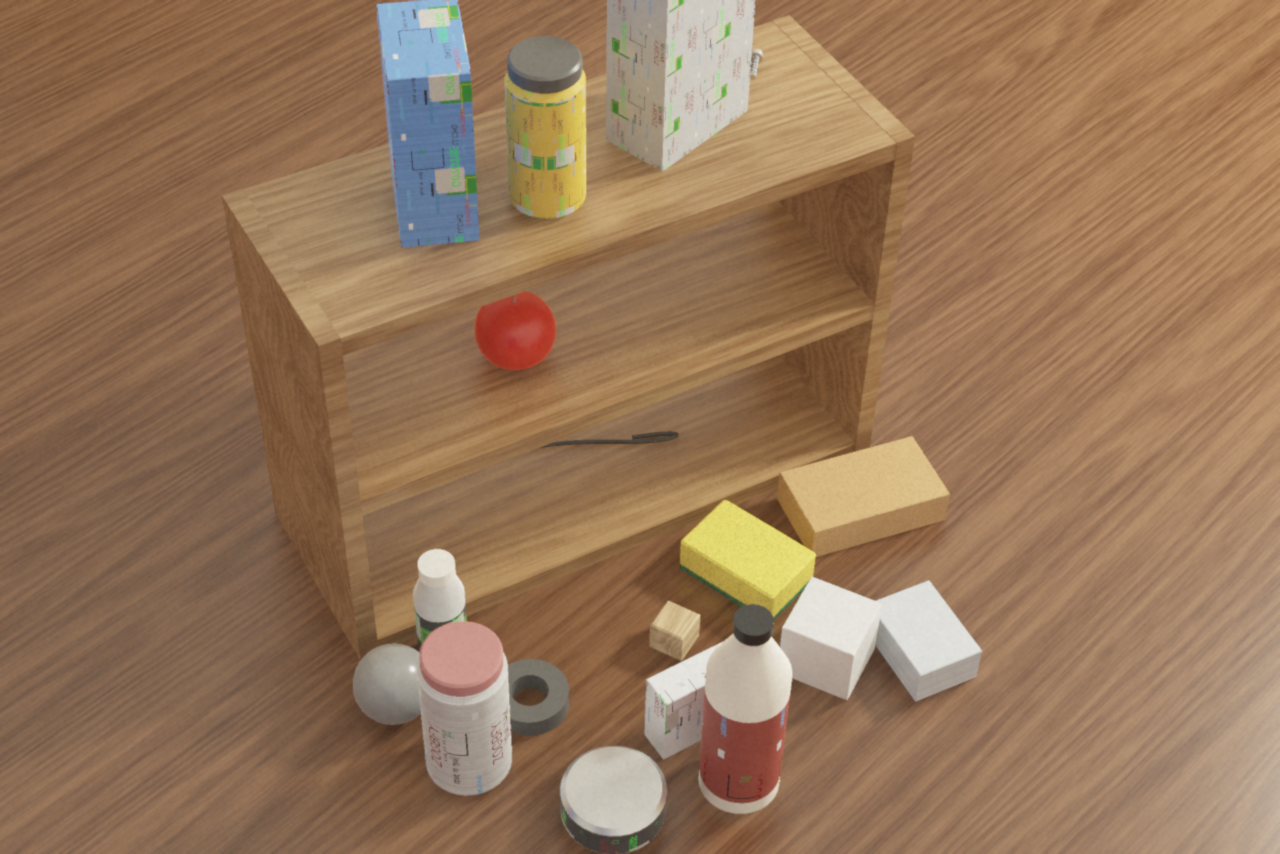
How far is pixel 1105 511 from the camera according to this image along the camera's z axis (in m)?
1.866

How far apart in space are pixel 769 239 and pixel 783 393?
0.592 ft

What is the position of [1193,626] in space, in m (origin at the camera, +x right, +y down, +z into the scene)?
(0.486, 0.175, 1.774)

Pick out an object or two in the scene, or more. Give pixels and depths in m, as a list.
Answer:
- sponge [746, 559]: 1.768 m
- jar [546, 127]: 1.494 m

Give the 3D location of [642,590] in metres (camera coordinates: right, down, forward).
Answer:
(0.002, 0.145, 1.790)

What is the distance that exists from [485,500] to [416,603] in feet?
0.639

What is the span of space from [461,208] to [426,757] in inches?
17.63

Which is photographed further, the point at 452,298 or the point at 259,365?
the point at 259,365

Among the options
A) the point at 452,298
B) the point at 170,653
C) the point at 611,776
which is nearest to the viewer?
the point at 452,298

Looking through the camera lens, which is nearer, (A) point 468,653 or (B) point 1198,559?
(A) point 468,653

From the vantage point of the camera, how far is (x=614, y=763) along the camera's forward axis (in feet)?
5.317

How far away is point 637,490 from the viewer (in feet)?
6.069

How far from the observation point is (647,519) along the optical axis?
1826 mm

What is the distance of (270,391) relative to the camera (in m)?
1.674

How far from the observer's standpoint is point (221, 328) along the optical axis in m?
2.014

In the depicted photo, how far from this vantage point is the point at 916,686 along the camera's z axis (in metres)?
1.699

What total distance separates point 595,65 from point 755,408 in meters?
0.592

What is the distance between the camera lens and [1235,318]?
6.731 ft
